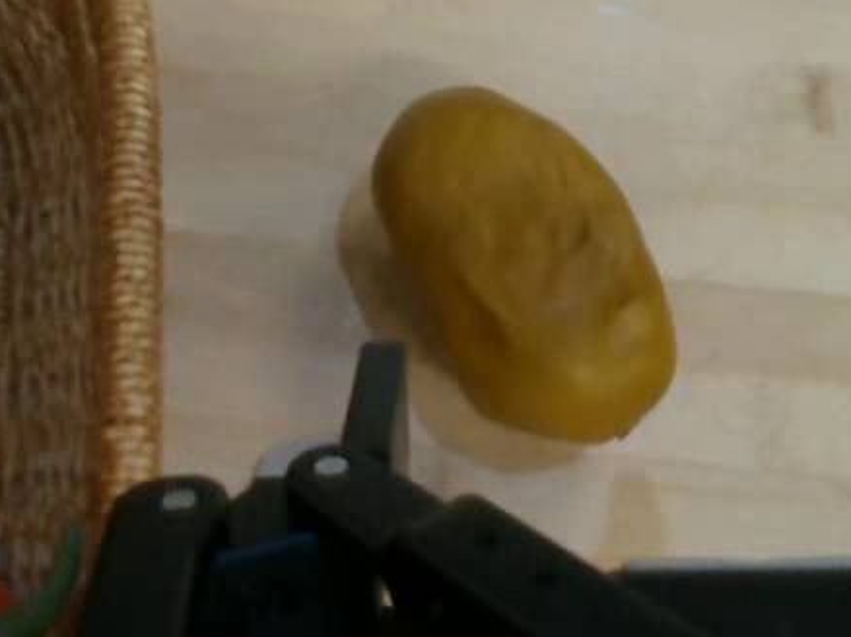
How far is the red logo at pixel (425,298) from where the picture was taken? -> This photo doesn't show any red logo.
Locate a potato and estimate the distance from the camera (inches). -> (521,265), 10.1 in
